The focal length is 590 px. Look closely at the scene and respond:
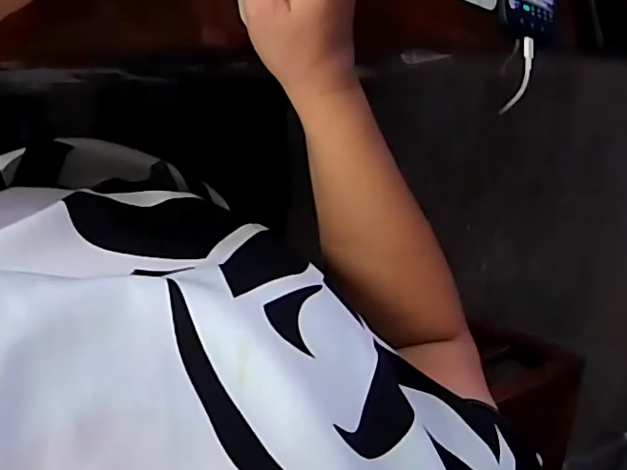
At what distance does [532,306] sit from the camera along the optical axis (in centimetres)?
162.7

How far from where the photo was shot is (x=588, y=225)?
160.6 centimetres

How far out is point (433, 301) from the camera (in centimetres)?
39.0

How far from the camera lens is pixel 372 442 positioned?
0.239 m

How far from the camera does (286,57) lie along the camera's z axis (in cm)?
34.1
